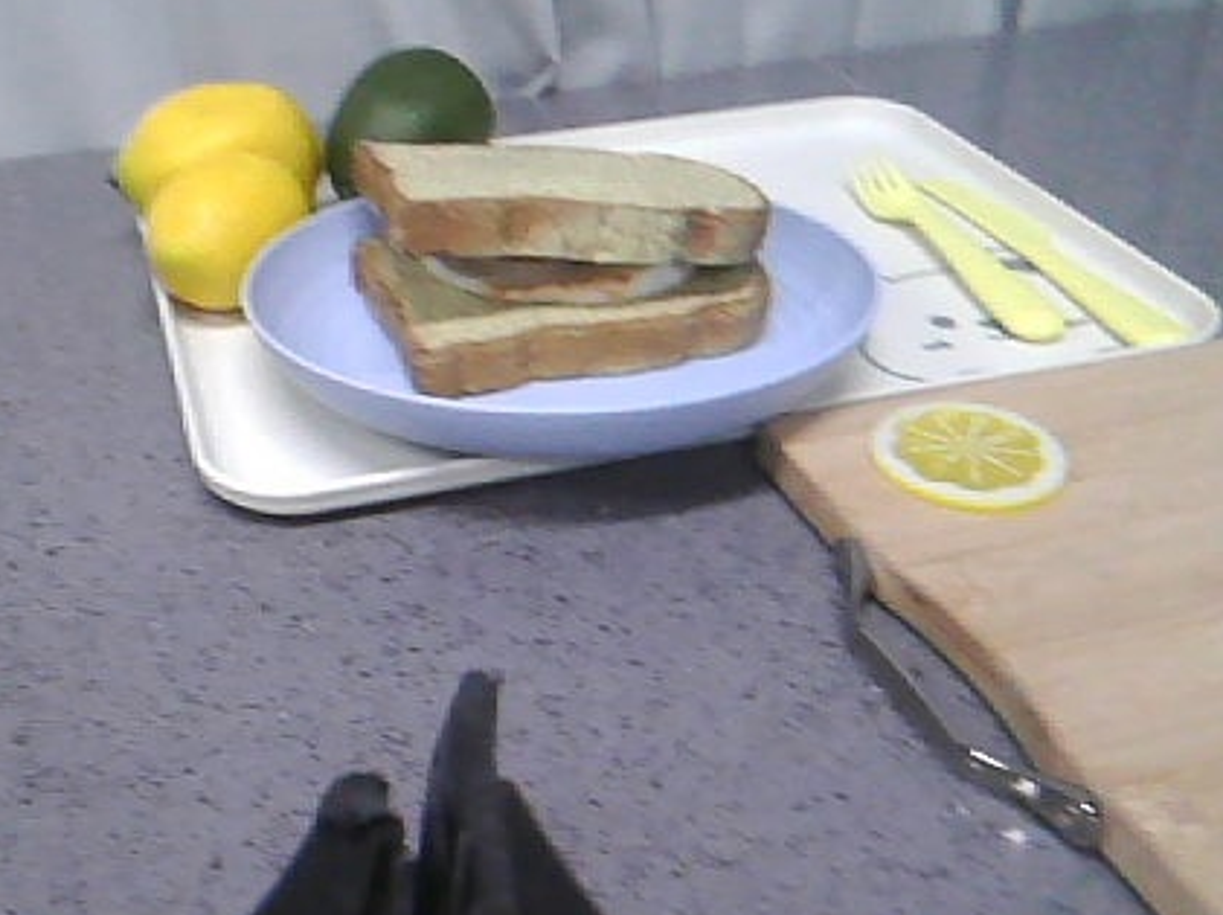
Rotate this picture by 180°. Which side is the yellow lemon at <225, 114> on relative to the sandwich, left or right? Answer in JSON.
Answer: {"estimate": "right"}
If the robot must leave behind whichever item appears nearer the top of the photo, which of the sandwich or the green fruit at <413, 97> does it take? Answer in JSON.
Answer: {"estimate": "the sandwich"}
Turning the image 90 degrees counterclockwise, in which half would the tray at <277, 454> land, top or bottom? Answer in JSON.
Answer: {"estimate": "bottom"}
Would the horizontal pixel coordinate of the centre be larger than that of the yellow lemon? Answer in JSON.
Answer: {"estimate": "yes"}
